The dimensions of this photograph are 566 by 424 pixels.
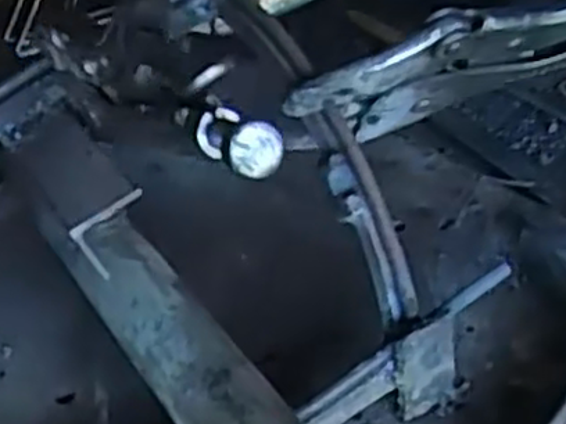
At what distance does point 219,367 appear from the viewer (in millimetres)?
311

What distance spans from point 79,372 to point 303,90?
156 millimetres

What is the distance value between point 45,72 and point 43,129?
0.067ft

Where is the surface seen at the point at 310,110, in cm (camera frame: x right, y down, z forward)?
(0.9, -3.4, 32.3)

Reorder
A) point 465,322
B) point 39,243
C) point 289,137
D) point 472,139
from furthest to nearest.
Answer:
point 472,139 → point 39,243 → point 465,322 → point 289,137

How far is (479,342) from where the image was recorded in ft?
1.210

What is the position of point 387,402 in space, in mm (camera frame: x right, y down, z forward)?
(38, 69, 342)

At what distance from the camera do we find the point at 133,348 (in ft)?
1.096

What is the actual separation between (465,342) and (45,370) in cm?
17.1

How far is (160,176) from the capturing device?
506 mm

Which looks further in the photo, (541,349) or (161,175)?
(161,175)

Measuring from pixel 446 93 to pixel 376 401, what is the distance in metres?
0.117

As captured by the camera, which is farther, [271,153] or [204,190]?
[204,190]

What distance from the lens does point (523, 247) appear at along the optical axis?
1.290 feet

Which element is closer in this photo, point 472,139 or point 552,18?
point 552,18

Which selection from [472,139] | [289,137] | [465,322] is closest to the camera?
[289,137]

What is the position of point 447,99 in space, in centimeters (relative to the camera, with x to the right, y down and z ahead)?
(6.2, -4.3, 35.7)

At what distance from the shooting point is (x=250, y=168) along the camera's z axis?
0.687 ft

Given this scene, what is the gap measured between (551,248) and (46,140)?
0.204 m

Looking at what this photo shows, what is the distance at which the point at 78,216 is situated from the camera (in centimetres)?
30.7

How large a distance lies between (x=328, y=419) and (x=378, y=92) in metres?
0.116

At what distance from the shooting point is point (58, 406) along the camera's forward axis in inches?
14.76

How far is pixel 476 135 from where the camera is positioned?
0.525 meters
